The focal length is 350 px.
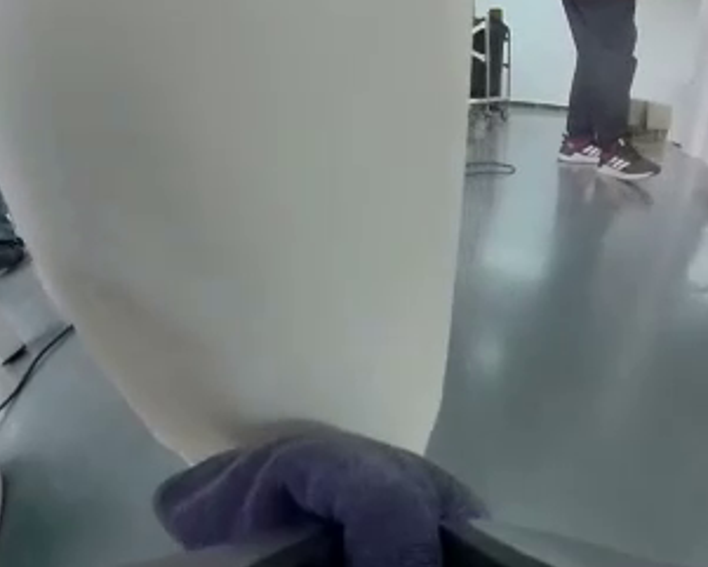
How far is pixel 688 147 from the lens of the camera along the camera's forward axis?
1.647 metres

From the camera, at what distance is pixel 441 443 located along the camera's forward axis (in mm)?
314

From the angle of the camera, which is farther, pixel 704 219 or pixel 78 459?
pixel 704 219

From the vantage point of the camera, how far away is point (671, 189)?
1.006 metres

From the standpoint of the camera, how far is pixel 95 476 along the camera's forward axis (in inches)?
12.11

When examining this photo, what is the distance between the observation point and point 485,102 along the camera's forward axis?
2.345 metres

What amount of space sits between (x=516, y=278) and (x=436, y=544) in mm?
553

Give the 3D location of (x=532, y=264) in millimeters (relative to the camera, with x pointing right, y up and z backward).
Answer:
(324, 42, -602)

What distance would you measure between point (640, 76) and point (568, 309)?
540.6cm

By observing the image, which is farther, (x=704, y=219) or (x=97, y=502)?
(x=704, y=219)

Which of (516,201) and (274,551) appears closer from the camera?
(274,551)

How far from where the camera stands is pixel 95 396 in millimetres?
418

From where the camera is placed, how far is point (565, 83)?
4.218 meters

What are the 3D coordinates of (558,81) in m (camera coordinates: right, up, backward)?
(2.750, 2.943, -4.259)

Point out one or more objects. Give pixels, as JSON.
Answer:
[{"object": "dark blue cloth", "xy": [306, 488]}]

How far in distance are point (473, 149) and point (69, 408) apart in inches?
67.66

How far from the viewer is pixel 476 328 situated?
1.516 feet

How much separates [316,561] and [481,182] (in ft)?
3.880
